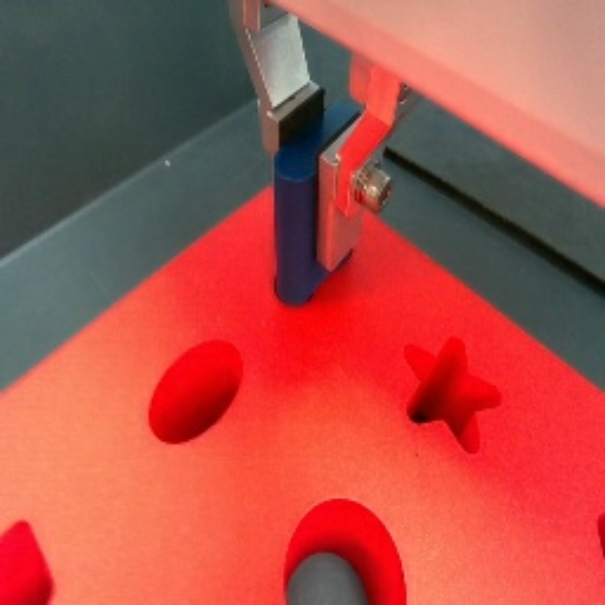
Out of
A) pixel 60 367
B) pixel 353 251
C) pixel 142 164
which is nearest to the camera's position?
pixel 60 367

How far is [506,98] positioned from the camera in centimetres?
6.4

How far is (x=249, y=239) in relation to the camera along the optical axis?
0.578ft

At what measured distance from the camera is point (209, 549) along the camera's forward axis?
10.9cm

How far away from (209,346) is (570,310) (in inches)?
8.75

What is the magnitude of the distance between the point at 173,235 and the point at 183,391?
4.77 inches

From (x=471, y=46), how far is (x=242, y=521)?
0.109 m

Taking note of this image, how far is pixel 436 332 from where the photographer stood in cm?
15.3

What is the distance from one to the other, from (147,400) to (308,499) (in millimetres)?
63

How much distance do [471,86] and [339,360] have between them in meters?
0.092

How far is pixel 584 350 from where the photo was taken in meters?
0.213

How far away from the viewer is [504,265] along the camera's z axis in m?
0.245

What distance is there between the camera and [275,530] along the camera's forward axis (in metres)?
0.112

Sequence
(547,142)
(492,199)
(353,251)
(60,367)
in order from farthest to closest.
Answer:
(492,199)
(353,251)
(60,367)
(547,142)

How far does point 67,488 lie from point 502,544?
13.7 centimetres

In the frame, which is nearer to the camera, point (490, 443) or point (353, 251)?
point (490, 443)

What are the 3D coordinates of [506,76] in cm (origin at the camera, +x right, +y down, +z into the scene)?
(3.6, -2.9, 6.3)

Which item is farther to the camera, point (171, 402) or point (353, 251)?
point (353, 251)

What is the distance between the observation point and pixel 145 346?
143 millimetres

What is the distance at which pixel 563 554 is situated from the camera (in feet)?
0.368

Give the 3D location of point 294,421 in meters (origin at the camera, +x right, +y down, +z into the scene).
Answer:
(-0.001, 0.032, 0.130)

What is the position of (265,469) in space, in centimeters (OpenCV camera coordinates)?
(-1.0, 4.1, 12.2)

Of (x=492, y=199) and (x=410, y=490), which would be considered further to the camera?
(x=492, y=199)
